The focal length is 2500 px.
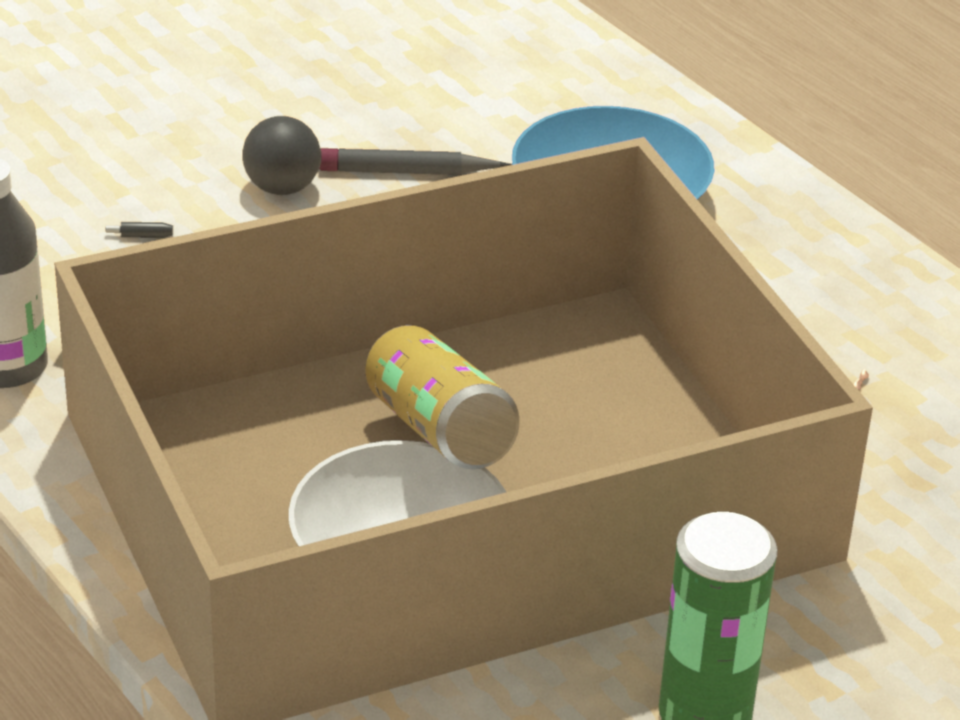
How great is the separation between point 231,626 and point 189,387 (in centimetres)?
31.0

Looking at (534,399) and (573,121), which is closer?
(534,399)

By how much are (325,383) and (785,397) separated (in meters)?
0.30

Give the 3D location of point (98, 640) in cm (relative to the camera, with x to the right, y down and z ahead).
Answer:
(-22.1, 16.2, 144.6)

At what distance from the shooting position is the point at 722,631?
132.7 cm

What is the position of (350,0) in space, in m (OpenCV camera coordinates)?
(-0.104, -0.290, 2.011)

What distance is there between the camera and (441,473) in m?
1.52

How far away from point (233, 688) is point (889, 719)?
1.212ft

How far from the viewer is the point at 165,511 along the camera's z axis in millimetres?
1373

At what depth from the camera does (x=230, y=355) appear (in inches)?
63.34

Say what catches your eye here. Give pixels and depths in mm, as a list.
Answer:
- plug (141, 229): 1739 mm

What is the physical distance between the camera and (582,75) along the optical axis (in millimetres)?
1934

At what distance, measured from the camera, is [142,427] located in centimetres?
140.1

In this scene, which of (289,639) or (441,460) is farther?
(441,460)

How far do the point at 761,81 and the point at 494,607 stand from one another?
2295 mm

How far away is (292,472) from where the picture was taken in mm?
1552

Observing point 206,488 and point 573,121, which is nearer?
point 206,488

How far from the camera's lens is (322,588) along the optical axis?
1343mm
